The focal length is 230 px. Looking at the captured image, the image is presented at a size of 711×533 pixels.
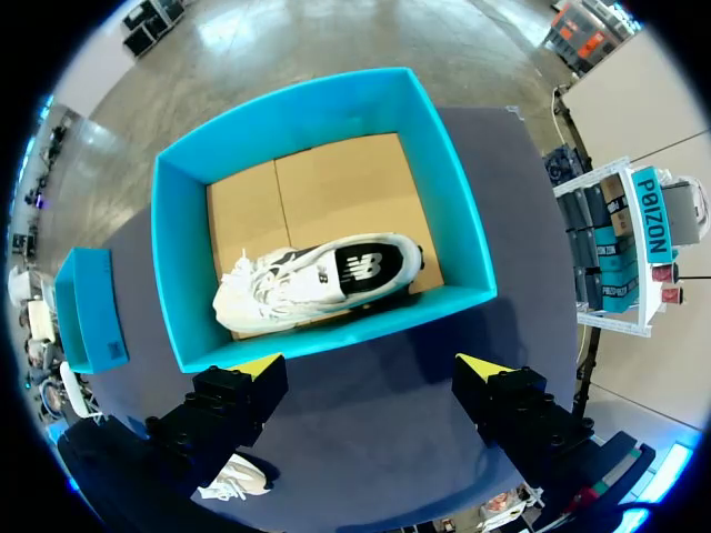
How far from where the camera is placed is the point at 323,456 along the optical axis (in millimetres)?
339

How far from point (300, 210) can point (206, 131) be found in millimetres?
193

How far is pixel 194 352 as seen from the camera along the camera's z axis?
0.751 ft

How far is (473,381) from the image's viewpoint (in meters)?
0.081

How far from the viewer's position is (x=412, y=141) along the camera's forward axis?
0.294 meters

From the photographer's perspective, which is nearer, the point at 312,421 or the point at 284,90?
the point at 284,90

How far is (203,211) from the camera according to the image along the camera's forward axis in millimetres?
318

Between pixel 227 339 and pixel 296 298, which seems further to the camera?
pixel 227 339

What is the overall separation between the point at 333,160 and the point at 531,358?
0.509 metres

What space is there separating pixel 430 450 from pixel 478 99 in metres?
1.782

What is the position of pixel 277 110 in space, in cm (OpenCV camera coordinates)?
(-12.1, -21.0, 23.0)

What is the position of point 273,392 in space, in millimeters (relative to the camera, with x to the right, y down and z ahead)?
(-45, 55, 91)

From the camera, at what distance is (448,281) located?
0.324 metres

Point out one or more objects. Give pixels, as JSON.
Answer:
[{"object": "shoebox", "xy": [333, 333]}]

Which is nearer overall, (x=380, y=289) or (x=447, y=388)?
(x=380, y=289)

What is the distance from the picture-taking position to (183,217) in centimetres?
26.1

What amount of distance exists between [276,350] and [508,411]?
218 millimetres

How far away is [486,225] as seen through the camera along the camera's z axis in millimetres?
357
